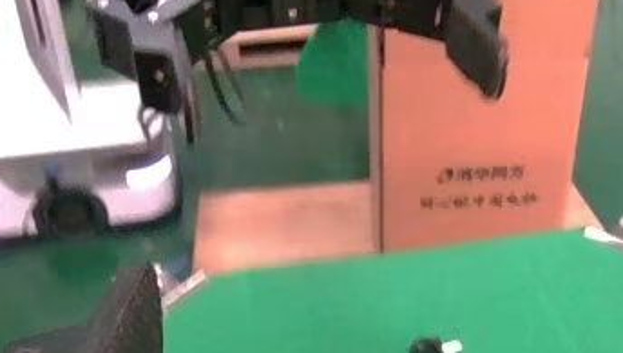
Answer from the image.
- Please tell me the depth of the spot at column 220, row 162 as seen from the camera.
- about 257.5 centimeters
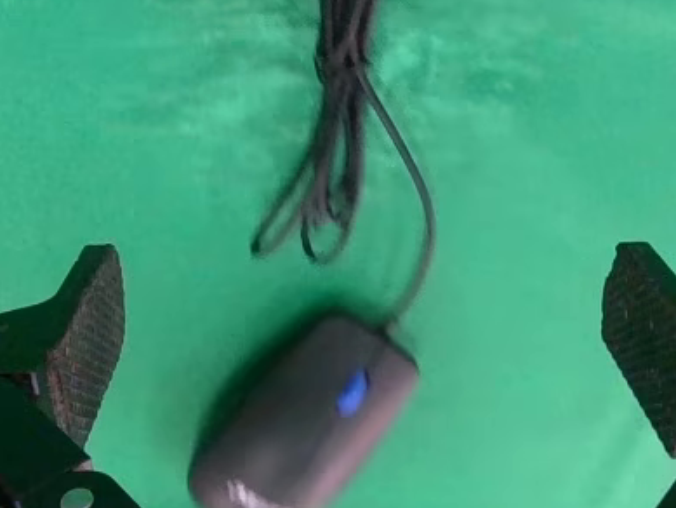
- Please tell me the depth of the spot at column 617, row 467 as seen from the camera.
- about 32.2 centimeters
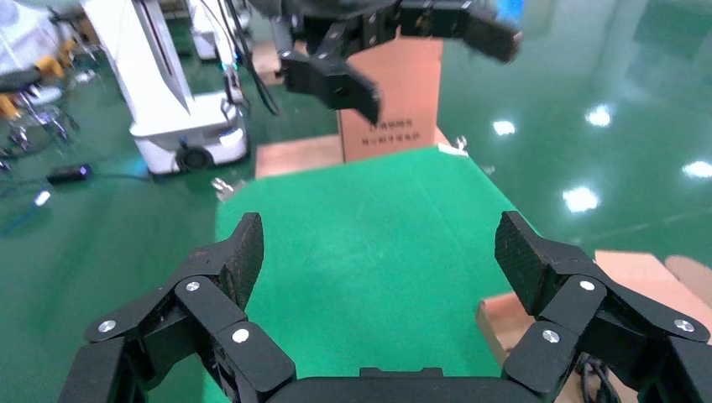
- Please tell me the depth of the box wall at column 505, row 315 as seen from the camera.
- about 55.0 centimeters
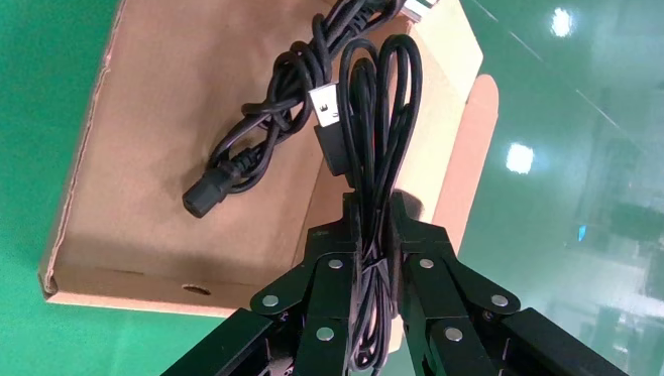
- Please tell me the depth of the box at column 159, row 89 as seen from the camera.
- about 28.9 centimeters
